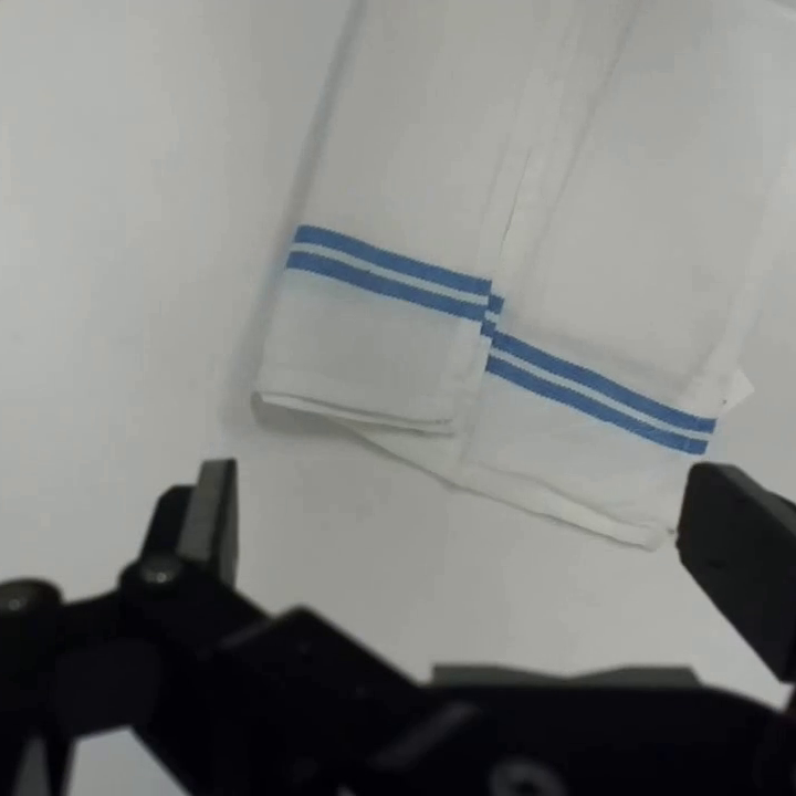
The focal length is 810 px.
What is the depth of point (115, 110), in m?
0.43
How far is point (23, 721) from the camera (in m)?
0.09
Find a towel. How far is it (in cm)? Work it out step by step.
Position in the image: (555, 405)
Endpoints: (327, 134), (761, 286)
Size in the image = sqrt((761 - 327)^2 + (286 - 134)^2) = 460 px
Actual size: about 27.3 cm
Depth = focal length * actual size / size in the image = 810 * 27.3 / 460 = 48.1 cm
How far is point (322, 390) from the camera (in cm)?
44.3
